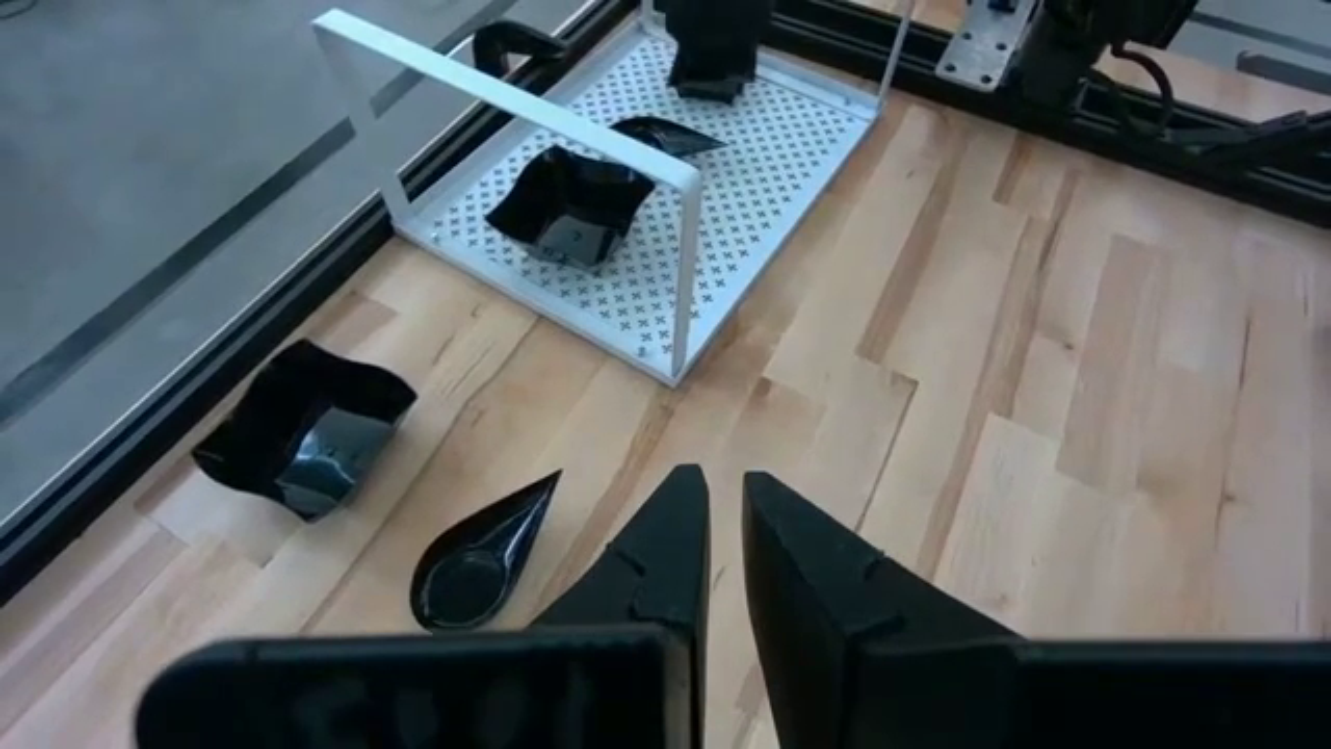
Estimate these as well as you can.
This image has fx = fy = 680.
Judging by eye, the teardrop plate near (483, 554) is 33.9 centimetres from the camera.
The estimated width of the square plate near (304, 427) is 7.7 centimetres.
In camera coordinates, the square plate near (304, 427) has a depth of 37.7 centimetres.
